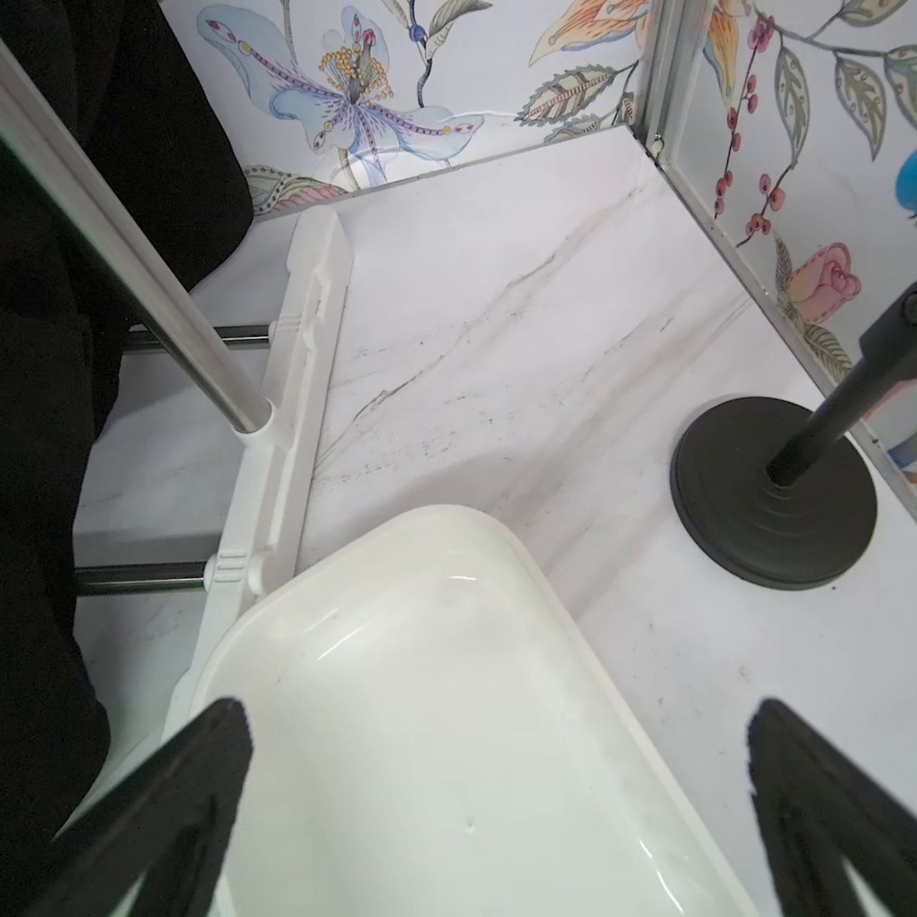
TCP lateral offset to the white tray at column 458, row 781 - left: 0.019 metres
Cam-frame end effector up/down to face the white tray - down
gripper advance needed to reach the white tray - 0.093 metres
